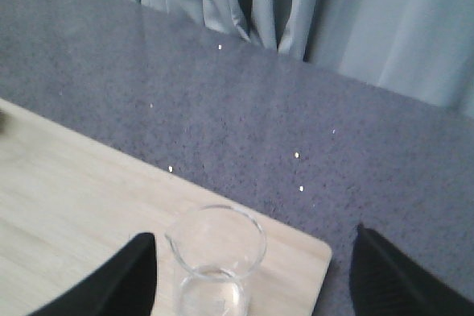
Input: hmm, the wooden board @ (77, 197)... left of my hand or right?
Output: left
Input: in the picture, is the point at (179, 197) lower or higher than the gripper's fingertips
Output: higher
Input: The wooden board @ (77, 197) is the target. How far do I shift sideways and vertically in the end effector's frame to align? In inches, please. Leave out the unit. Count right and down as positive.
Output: (-5.1, 2.4)
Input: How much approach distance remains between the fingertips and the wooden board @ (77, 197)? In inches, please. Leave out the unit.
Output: 6.2
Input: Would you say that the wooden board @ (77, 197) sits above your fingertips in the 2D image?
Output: yes
